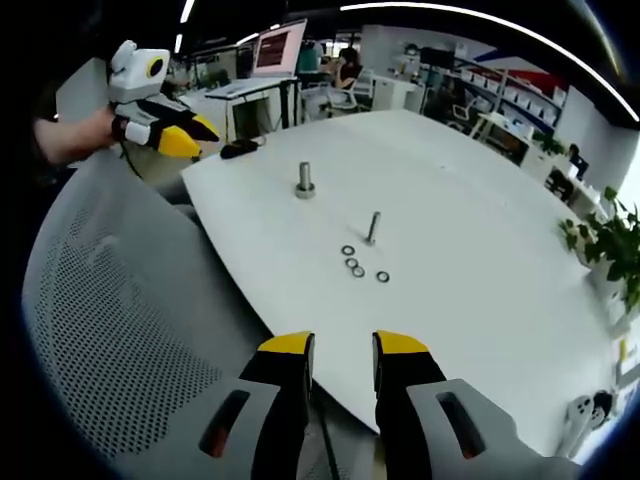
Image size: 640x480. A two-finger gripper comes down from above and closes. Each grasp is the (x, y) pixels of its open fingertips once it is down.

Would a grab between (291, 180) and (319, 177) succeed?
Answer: Yes

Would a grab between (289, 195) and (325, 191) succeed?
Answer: No

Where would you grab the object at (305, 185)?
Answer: [[289, 180], [321, 177]]

